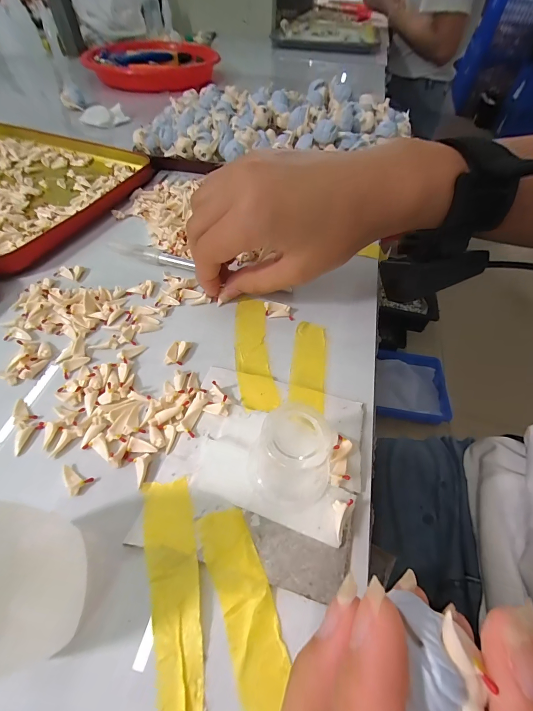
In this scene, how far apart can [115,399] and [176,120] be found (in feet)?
1.20

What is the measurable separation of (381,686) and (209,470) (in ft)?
0.33

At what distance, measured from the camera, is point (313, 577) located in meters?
0.13

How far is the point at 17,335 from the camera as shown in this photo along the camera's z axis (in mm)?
198

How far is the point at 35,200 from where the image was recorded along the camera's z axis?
0.30 meters

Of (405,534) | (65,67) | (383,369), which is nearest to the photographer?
(405,534)

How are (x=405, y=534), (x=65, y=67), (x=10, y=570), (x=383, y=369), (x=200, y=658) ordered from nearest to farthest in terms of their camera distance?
(x=10, y=570) < (x=200, y=658) < (x=405, y=534) < (x=65, y=67) < (x=383, y=369)

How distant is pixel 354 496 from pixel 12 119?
0.97 m

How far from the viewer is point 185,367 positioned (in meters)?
0.19

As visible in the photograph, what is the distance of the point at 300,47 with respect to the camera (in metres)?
0.73

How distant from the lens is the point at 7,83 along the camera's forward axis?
0.64 metres

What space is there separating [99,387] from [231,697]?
0.470ft

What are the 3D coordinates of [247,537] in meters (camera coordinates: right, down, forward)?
(-0.008, 0.076, 0.134)

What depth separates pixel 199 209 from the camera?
7.32 inches

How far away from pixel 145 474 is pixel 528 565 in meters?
0.23

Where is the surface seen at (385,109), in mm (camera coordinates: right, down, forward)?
(134, -277, 361)

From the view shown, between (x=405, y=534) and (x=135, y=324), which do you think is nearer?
(x=135, y=324)

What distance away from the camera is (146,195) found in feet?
0.99

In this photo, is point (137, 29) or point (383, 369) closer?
point (137, 29)

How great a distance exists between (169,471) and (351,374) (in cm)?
11.4

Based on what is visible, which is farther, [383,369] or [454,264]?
[383,369]

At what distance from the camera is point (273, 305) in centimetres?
21.9

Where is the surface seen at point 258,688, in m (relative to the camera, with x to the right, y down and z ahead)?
(-0.003, 0.113, 0.109)
